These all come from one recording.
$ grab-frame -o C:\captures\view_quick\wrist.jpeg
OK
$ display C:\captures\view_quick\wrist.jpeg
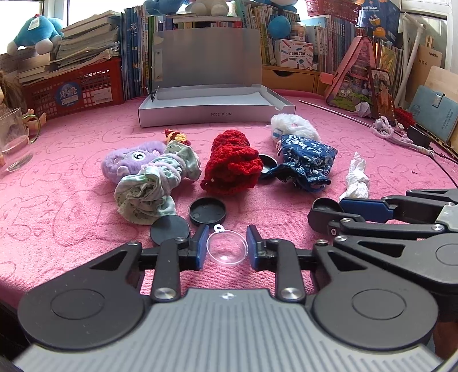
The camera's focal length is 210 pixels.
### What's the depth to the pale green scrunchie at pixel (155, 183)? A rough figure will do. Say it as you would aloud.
One hundred sixty-one millimetres

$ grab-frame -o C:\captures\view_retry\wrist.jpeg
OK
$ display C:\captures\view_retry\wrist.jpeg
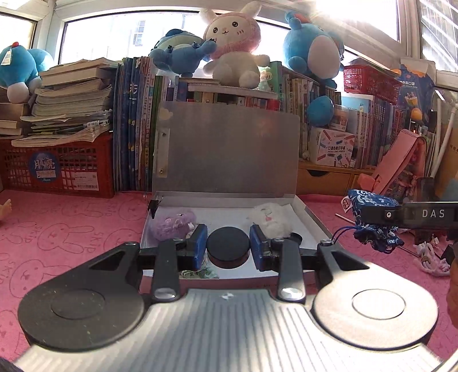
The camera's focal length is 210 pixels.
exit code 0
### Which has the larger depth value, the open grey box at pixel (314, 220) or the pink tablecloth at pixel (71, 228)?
The open grey box

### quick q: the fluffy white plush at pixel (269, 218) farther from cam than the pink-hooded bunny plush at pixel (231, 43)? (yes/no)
No

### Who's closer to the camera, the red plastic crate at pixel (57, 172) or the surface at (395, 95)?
The red plastic crate at pixel (57, 172)

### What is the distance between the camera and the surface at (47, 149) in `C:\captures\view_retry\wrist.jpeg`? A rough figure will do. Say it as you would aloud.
Three hundred forty-nine millimetres

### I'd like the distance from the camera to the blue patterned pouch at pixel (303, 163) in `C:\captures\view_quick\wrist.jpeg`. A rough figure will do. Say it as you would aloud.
Two hundred twenty-two millimetres

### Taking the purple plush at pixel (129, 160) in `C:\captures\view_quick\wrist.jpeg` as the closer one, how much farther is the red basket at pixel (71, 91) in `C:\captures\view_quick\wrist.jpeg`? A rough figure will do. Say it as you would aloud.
Two hundred eighty-two millimetres

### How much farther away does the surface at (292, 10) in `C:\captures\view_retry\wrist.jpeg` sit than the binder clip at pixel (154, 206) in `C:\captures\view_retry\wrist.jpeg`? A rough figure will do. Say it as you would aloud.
One hundred forty-five millimetres

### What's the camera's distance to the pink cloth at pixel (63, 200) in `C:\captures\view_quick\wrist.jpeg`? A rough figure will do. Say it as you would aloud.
One hundred ninety-three millimetres

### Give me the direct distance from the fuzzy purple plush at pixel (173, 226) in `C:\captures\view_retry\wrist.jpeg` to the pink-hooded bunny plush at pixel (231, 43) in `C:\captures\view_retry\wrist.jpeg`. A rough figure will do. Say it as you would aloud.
Four hundred fifty-one millimetres

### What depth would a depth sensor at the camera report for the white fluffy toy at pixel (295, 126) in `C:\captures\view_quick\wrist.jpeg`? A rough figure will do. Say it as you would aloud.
Two hundred eighty-five millimetres

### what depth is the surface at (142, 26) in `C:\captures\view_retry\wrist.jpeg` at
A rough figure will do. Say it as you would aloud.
Four hundred ninety-eight millimetres

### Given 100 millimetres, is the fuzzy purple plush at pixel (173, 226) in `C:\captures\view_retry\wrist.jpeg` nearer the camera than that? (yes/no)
No

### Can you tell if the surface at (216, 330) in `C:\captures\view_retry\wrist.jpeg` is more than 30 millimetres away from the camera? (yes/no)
Yes

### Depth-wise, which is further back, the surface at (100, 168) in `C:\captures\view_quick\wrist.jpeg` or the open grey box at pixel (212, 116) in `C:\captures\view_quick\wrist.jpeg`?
The open grey box at pixel (212, 116) in `C:\captures\view_quick\wrist.jpeg`

